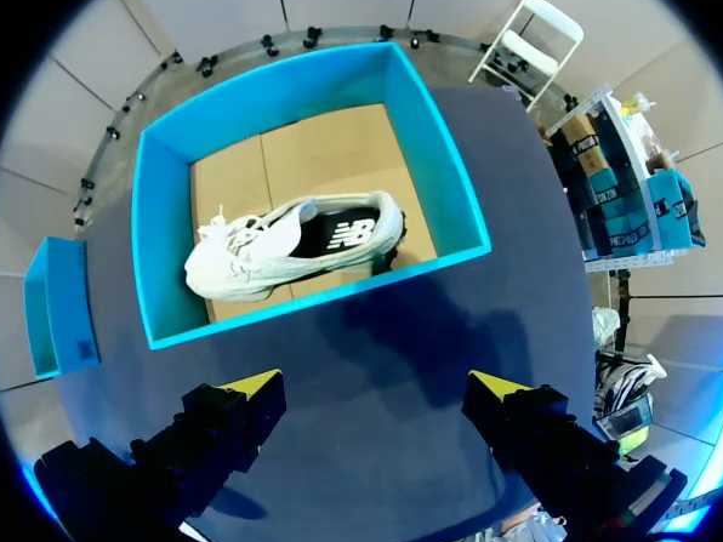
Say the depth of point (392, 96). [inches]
12.4

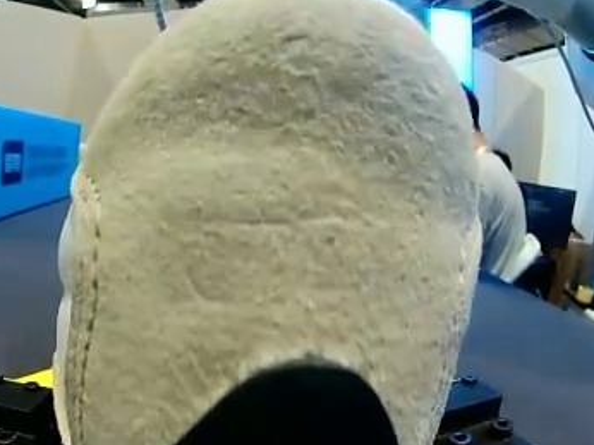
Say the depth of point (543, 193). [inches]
79.0

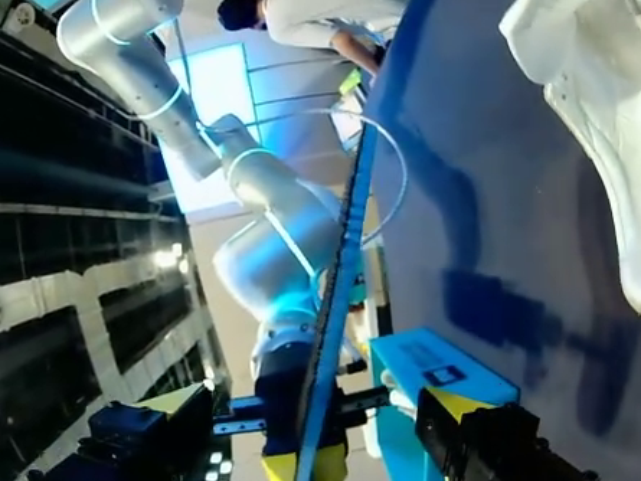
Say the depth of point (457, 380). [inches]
14.7

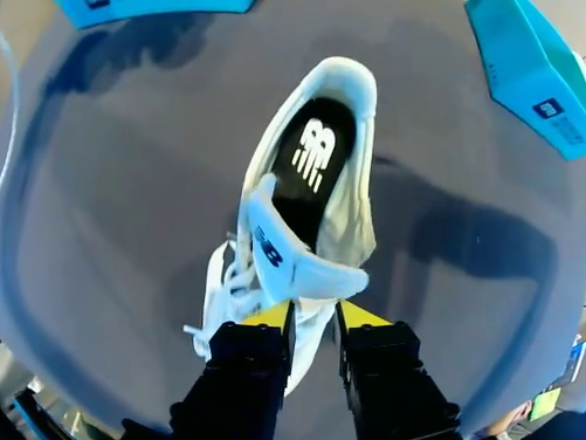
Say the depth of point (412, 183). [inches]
9.9

